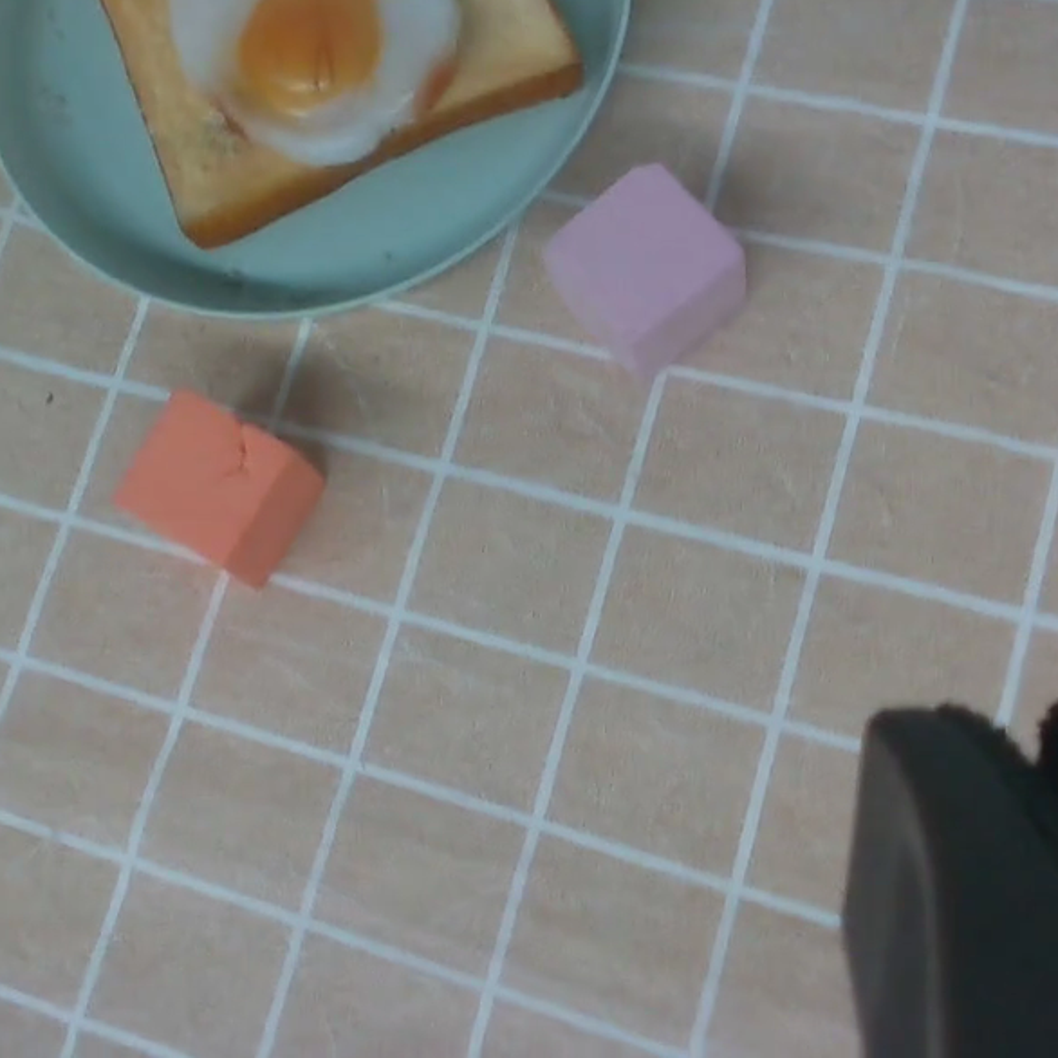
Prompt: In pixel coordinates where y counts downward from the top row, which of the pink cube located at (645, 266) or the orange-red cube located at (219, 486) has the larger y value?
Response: the orange-red cube

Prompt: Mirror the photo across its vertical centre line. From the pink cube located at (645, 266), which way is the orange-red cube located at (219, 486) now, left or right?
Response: right

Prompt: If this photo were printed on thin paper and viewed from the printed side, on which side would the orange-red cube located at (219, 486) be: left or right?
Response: left

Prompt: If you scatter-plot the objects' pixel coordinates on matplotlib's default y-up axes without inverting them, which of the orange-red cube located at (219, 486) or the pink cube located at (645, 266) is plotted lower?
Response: the pink cube

